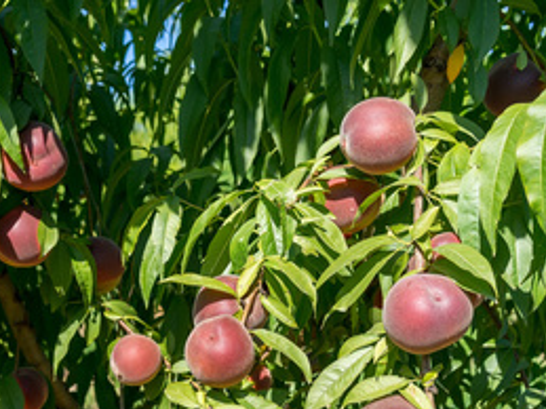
The true width of the ripe peach at column 426, row 313 is 3 inches.
The estimated depth of the ripe peach at column 426, row 313 from the camera is 41 inches.
The segment joining the ripe peach at column 426, row 313 and the green leaf at column 538, row 157 has a length of 6 inches.
